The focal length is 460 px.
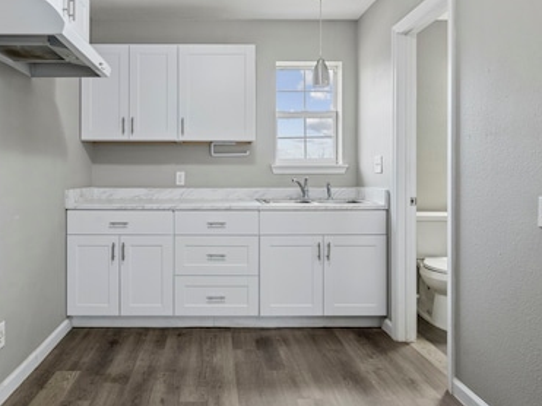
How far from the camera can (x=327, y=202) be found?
12.6 ft

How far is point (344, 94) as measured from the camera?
3.98 metres

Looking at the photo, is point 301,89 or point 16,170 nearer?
point 16,170

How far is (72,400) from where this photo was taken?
2149 mm

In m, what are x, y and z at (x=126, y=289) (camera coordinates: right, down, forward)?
(-1.03, 0.61, 3.16)

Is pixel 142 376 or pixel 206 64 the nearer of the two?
pixel 142 376

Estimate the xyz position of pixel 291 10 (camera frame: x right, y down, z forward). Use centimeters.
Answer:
(15, -152, 363)

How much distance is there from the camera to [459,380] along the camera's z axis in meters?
2.49

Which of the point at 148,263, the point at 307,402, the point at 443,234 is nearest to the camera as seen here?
the point at 307,402

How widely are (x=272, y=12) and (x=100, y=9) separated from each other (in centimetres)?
136

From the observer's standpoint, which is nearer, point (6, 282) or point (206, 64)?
point (6, 282)

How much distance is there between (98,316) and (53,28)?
2185 millimetres

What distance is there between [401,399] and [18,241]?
82.3 inches

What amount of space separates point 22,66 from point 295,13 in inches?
89.2

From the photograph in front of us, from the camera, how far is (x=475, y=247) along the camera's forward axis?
232 cm

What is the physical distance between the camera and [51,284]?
110 inches

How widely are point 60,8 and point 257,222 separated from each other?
1.88m

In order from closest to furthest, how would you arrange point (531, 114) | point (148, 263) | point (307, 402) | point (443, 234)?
point (531, 114) < point (307, 402) < point (148, 263) < point (443, 234)

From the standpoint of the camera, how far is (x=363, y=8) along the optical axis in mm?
3663

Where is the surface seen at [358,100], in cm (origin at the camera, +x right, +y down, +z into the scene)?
(70, -86, 394)

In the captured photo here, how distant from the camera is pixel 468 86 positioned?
2.35 m

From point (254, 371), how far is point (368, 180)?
1.79 m

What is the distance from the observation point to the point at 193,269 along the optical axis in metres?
3.24
